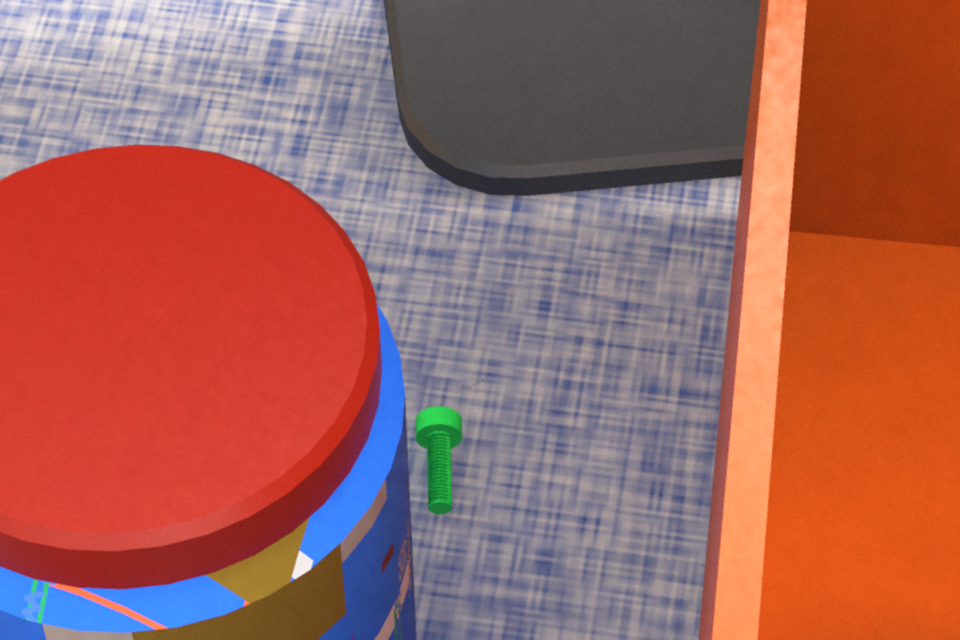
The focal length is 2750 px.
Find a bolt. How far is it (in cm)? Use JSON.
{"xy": [439, 443], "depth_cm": 55.4}
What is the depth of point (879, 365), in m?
0.570
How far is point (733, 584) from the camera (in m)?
0.343
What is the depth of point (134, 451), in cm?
42.5
